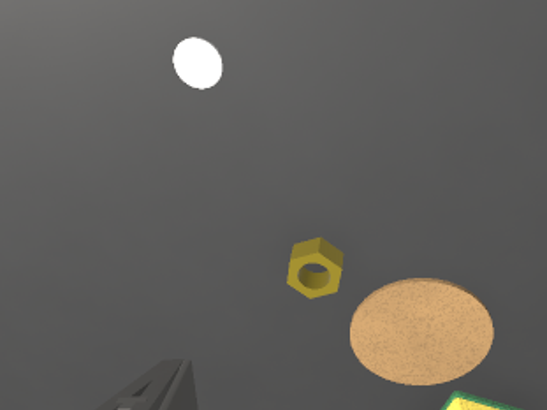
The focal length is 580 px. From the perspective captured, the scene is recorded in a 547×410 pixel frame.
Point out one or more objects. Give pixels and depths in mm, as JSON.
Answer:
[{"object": "coaster", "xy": [421, 331], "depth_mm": 380}, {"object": "nut", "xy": [310, 278], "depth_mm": 367}, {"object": "coin", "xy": [197, 62], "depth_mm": 314}]

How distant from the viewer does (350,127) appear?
319 mm

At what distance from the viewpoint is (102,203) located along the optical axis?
372mm

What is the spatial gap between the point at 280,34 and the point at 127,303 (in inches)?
8.57

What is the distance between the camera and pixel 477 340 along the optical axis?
37.6 centimetres

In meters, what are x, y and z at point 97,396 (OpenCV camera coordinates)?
(-0.144, 0.158, 0.474)

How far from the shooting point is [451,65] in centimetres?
29.4

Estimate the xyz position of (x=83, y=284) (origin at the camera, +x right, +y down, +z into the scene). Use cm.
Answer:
(-13.0, 5.6, 41.0)

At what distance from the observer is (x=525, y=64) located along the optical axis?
28.7 centimetres

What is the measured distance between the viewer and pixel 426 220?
0.340 m

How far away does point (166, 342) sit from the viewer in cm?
42.8

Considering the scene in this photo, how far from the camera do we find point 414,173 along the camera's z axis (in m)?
0.326
